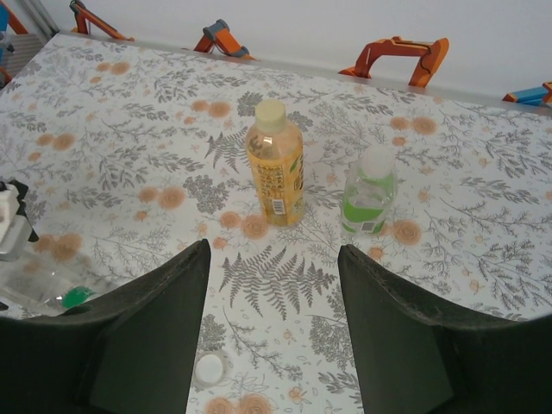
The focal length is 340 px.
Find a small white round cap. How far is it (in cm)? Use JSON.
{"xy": [208, 369], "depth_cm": 41.4}
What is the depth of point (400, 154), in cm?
54.2
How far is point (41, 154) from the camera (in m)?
0.611
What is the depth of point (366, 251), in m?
0.470
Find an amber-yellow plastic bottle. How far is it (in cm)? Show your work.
Pixel: (274, 172)
Endpoints: (249, 162), (303, 162)
Size in pixels = 303 − 249 = 54 px
Physical size ≈ 6.1 cm
Distance from the camera = focal length × physical size / size in pixels = 340 × 6.1 / 54 = 38.4 cm
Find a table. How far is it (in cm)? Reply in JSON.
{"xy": [129, 129], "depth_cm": 62.2}
